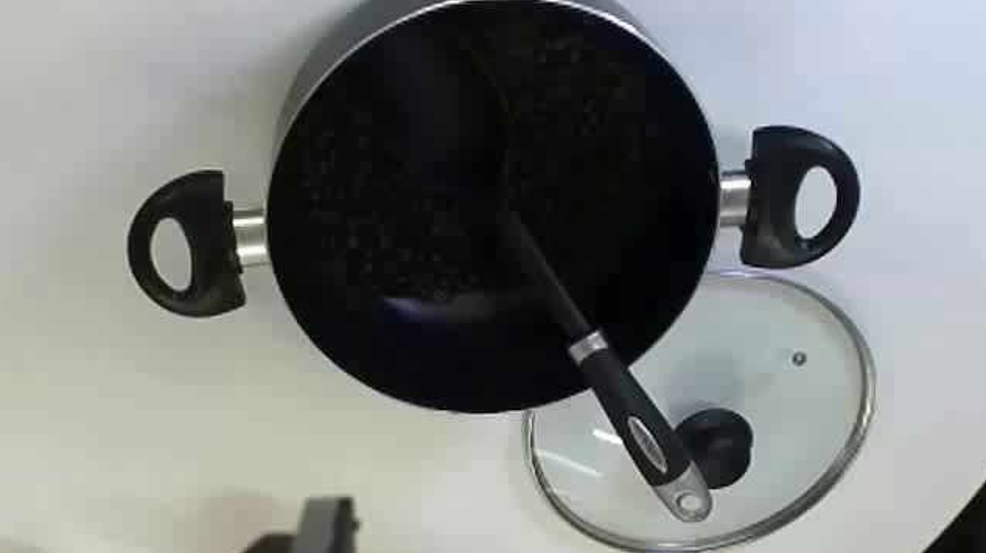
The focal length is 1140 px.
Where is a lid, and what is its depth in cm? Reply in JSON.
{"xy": [753, 373], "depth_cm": 78.7}
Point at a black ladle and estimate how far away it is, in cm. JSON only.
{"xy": [436, 89], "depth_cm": 65.1}
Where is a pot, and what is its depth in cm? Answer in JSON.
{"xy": [416, 311], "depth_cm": 74.6}
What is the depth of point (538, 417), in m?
0.796
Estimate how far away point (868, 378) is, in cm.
79.3
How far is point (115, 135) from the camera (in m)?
0.668
